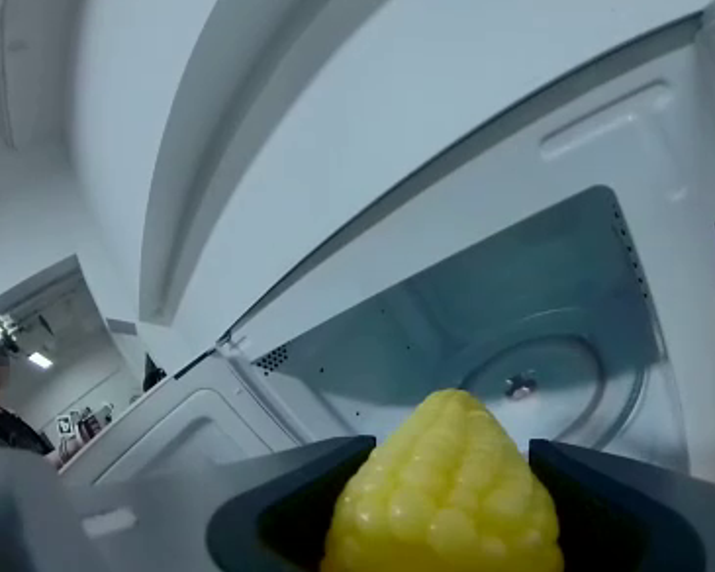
the spot at pixel x=484, y=567 z-depth: 5.3 centimetres
the corn at x=443, y=529 distance to camera: 6.2 centimetres
distant one of the spot at pixel x=541, y=134, the spot at pixel x=651, y=414: The spot at pixel x=651, y=414
the spot at pixel x=181, y=328 depth from viewpoint: 186.4 centimetres
the spot at pixel x=416, y=541 depth value: 6.2 centimetres
